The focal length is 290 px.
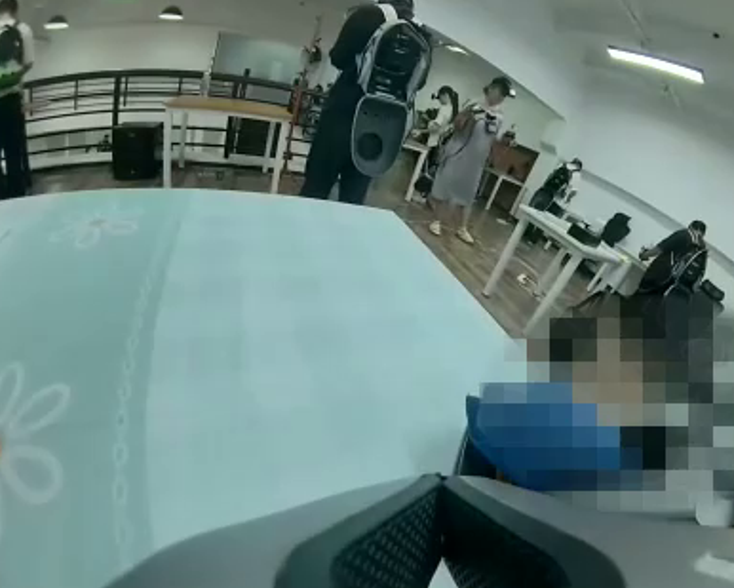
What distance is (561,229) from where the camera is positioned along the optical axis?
4.963ft

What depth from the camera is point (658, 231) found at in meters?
2.697

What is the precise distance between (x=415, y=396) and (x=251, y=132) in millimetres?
4014

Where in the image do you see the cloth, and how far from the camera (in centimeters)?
(550, 438), 13.6 centimeters

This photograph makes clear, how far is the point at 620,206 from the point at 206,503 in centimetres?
510.1

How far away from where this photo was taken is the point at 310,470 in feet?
0.606

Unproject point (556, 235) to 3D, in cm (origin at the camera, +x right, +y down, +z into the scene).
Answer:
(112.9, -40.1, 151.0)

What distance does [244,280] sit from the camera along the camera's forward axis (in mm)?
354

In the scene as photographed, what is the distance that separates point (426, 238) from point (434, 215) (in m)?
0.905

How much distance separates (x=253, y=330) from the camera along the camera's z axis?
0.290m

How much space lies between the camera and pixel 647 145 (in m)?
2.711

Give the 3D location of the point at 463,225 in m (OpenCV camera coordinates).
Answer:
(1.082, -0.822, 3.202)

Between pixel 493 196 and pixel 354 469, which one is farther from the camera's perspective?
pixel 493 196

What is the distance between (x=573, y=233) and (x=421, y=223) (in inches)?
73.72

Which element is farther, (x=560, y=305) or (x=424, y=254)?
(x=560, y=305)

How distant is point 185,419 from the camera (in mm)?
197

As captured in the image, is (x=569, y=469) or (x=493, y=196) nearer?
(x=569, y=469)

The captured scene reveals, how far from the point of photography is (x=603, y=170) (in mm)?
3377
